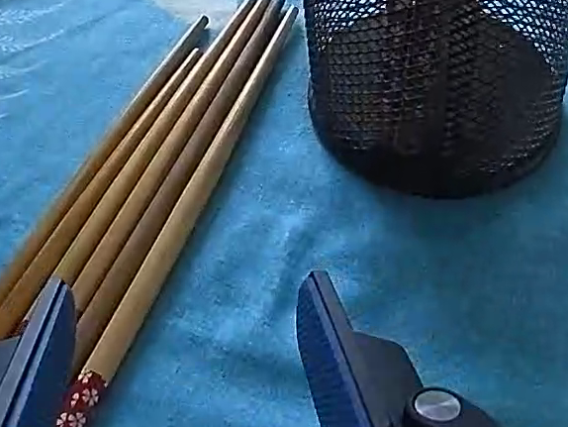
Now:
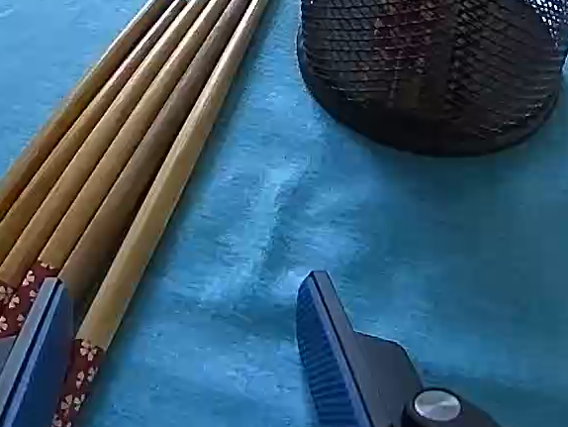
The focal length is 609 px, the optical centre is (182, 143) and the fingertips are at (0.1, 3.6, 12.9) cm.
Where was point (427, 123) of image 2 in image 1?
[429, 166]
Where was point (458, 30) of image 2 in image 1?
[452, 72]
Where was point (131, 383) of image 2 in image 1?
[148, 415]
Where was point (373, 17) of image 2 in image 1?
[374, 64]
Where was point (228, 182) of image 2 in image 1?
[240, 229]
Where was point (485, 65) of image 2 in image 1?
[481, 106]
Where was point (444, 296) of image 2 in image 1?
[443, 331]
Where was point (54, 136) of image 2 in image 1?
[80, 186]
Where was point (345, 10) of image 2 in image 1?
[348, 58]
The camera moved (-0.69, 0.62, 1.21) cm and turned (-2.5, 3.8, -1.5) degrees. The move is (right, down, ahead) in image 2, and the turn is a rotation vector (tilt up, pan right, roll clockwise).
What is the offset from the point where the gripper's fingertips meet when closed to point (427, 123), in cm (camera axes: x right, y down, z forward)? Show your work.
In image 1: (429, 166)
Lens distortion: significant, but it mostly cancels in the depth
With the camera's turn undone = (429, 166) rotated by (2.5, -3.8, 1.5) degrees = (383, 145)
Disparity in x = 383 - 427 = -44 px
Pixels from centre = 383 - 182 = 201 px
Depth = (focal length · move right - pixels from centre · move ahead) / disparity = (609 · (-0.69) - 201 · 1.21) / (-44) = (-420.21 - 243.21) / (-44) = -663.42 / (-44) = 15.1 cm
Right of the camera ≈ 6.5 cm
Down from the camera ≈ -0.5 cm
Offset = (right, down, depth) - fingertips = (6.5, -0.5, 15.1) - (0.1, 3.6, 12.9) = (6.4, -4.1, 2.2) cm
Between the fingers? no
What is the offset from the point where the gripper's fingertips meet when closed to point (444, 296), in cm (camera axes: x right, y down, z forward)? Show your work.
In image 1: (443, 331)
Lens distortion: significant, but it mostly cancels in the depth
With the camera's turn undone = (443, 331) rotated by (2.5, -3.8, 1.5) degrees = (389, 304)
Disparity in x = 389 - 444 = -55 px
Pixels from centre = 389 - 182 = 207 px
Depth = (focal length · move right - pixels from centre · move ahead) / disparity = (609 · (-0.69) - 207 · 1.21) / (-55) = (-420.21 - 250.47) / (-55) = -670.68 / (-55) = 12.2 cm
Right of the camera ≈ 5.8 cm
Down from the camera ≈ 3.4 cm
Offset = (right, down, depth) - fingertips = (5.8, 3.4, 12.2) - (0.1, 3.6, 12.9) = (5.7, -0.2, -0.7) cm
Between the fingers? no
